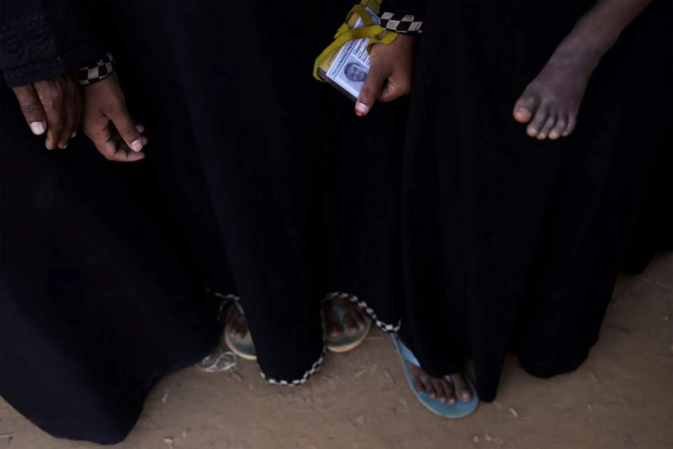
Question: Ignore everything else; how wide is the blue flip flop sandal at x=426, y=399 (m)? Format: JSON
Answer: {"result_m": 0.10}

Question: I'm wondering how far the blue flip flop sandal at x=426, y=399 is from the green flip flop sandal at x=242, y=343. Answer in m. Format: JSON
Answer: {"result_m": 0.39}

